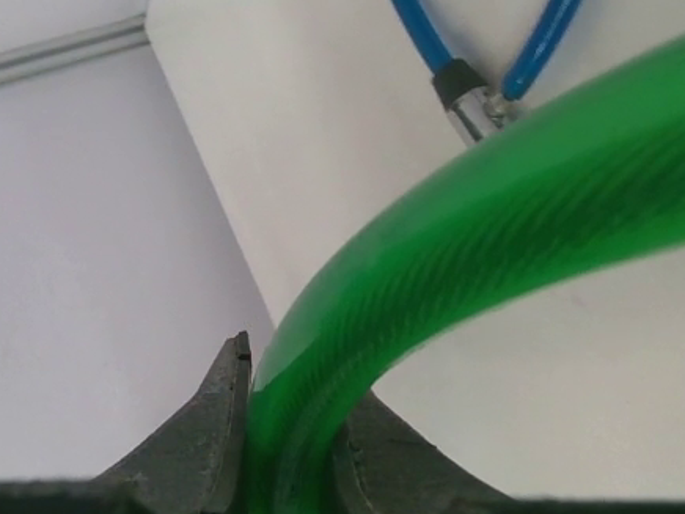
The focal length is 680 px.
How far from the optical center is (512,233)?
7.1cm

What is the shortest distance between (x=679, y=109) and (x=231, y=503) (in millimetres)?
57

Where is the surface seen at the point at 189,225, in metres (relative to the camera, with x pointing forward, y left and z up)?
(0.872, 0.201, 0.041)

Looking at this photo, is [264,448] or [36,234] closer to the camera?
[264,448]

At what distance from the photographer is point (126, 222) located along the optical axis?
0.84 m

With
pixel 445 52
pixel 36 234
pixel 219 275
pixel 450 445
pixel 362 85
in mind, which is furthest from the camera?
pixel 219 275

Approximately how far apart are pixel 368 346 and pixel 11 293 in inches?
31.73

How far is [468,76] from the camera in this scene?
331 millimetres

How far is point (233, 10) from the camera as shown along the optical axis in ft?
1.91

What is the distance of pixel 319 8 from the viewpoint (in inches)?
17.80

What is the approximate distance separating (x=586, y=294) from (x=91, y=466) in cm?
65.8

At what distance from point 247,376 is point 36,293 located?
0.77 m

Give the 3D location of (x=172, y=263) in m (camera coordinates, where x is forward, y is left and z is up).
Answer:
(0.857, 0.220, -0.008)

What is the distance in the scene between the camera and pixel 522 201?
0.07 m

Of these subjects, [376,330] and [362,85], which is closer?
[376,330]

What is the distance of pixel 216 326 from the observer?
2.834ft

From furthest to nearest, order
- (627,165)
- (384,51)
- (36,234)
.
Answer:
1. (36,234)
2. (384,51)
3. (627,165)

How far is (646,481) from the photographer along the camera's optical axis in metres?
0.35

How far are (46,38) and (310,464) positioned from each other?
0.84 m

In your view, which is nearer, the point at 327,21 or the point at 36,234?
the point at 327,21

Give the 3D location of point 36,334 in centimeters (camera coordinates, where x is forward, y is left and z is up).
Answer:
(78.6, 36.8, -9.2)

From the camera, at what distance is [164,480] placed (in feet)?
0.24
